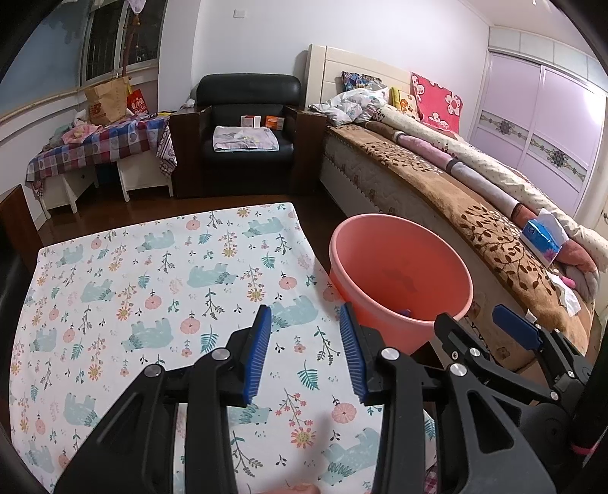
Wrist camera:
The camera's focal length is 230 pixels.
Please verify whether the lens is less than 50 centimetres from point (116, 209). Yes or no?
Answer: No
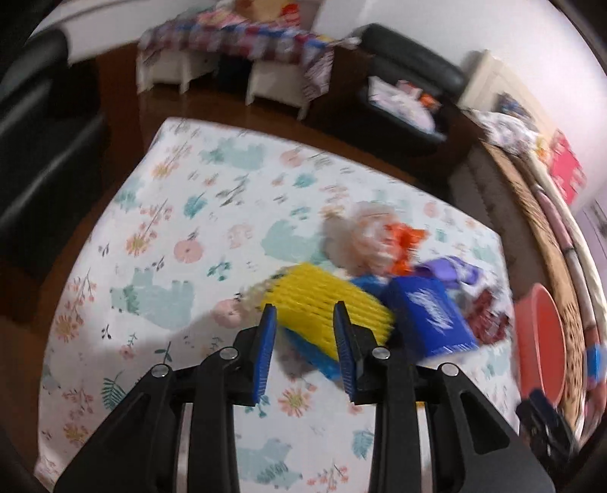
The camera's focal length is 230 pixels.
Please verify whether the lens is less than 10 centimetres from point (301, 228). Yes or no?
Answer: No
